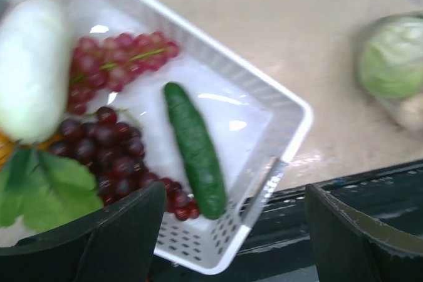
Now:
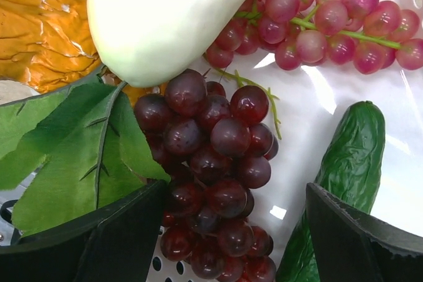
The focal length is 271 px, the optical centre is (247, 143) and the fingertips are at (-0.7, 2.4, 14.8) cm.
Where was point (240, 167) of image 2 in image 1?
[125, 148]
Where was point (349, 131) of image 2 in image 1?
[169, 101]
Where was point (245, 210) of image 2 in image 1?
[143, 168]
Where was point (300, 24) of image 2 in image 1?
[107, 67]
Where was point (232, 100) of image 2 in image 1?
[97, 120]
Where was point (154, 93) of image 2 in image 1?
[55, 140]
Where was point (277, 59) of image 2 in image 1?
[110, 90]
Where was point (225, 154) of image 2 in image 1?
[112, 145]
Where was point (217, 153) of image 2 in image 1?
[107, 146]
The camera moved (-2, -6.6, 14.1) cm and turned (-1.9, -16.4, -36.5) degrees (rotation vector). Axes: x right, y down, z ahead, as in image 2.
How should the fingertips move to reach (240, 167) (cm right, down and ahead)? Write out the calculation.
Match in image 1: (125, 148)
Lens distortion: small
Without the rotation = (125, 148) rotated by (1.9, 16.4, 36.5) degrees = (226, 94)
Disparity in y = 94 - 167 = -73 px
Pixels from centre = 94 - 143 = -49 px
Depth = (focal length · move down - pixels from centre · move ahead) / disparity = (271 · (-6.6) - (-49) · 14.1) / (-73) = (-1788.6 - (-690.9)) / (-73) = -1097.7 / (-73) = 15.0 cm
Right of the camera = (x - centre x) · depth / focal length = (240 - 247) · 15.0 / 271 = -0.4 cm
Down from the camera = (y - centre y) · depth / focal length = (167 - 143) · 15.0 / 271 = 1.3 cm
From the fingertips = (right, down, depth) - fingertips = (-0.4, 1.3, 15.0) - (-0.7, 2.4, 14.8) = (0.3, -1.1, 0.2) cm
Between the fingers? maybe
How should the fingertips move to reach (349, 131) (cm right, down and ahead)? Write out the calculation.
Match in image 1: (169, 101)
Lens distortion: small
Without the rotation = (169, 101) rotated by (1.9, 16.4, 36.5) degrees = (285, 79)
Disparity in x = 285 - 349 = -64 px
Pixels from centre = 285 - 247 = 38 px
Depth = (focal length · move right - pixels from centre · move ahead) / disparity = (271 · (-2) - 38 · 14.1) / (-64) = (-542 - 535.8) / (-64) = -1077.8 / (-64) = 16.8 cm
Right of the camera = (x - centre x) · depth / focal length = (349 - 247) · 16.8 / 271 = 6.3 cm
Down from the camera = (y - centre y) · depth / focal length = (131 - 143) · 16.8 / 271 = -0.7 cm
From the fingertips = (right, down, depth) - fingertips = (6.3, -0.7, 16.8) - (-0.7, 2.4, 14.8) = (7.0, -3.1, 2.0) cm
Between the fingers? no
